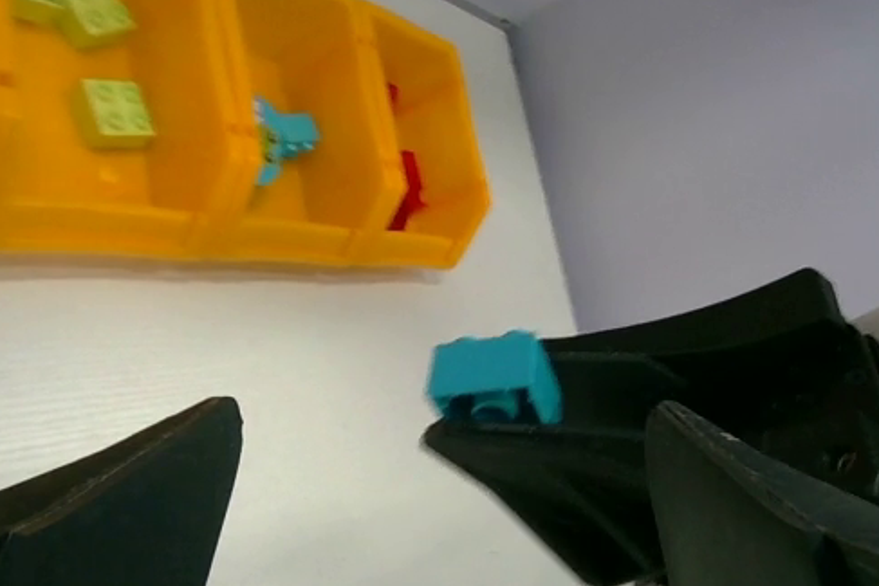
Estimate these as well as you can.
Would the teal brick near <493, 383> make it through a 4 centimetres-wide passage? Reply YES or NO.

YES

